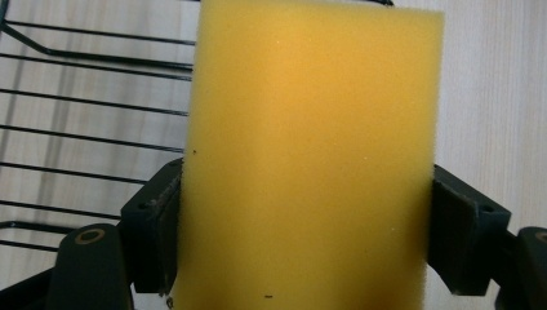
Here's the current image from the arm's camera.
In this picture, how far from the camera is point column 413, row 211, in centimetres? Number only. 7
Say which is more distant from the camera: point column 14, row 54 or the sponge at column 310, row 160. point column 14, row 54
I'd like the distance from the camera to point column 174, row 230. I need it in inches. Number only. 3
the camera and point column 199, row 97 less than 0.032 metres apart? No.
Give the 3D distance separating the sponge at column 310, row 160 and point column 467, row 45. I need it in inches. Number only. 7
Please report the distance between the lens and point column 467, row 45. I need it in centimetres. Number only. 17
